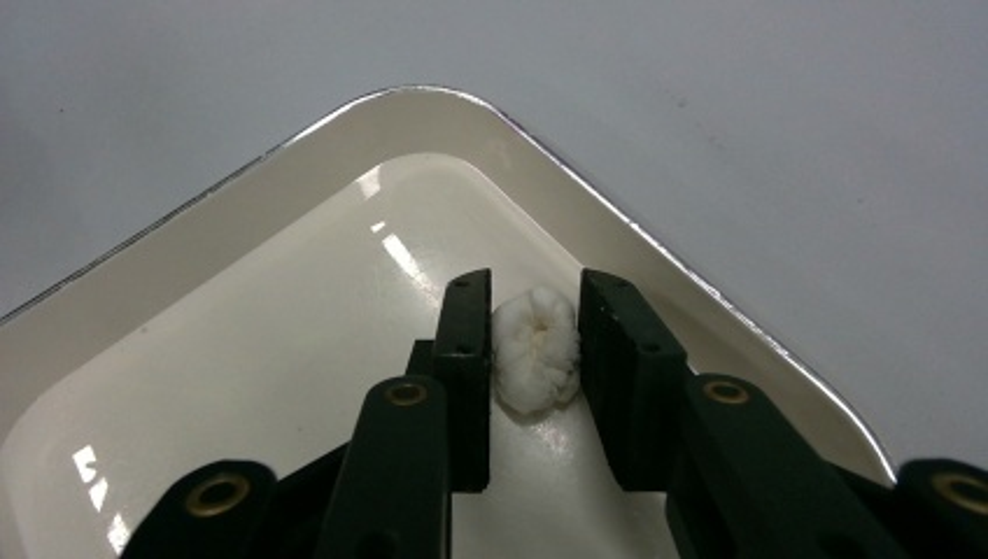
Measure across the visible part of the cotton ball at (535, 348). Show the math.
True size ~ 2.2 cm
Opposite edges: (532, 290), (539, 411)
Size in pixels = sqrt((539 - 532)**2 + (411 - 290)**2) = 121 px
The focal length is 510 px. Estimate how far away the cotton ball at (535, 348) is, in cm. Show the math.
Distance = focal length * true size / size in pixels = 510 * 2.2 / 121 = 9.3 cm
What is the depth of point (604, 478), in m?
0.102
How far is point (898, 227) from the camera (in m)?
0.125
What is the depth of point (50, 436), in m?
0.114
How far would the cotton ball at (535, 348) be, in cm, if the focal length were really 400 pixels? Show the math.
Distance = focal length * true size / size in pixels = 400 * 2.2 / 121 = 7.3 cm
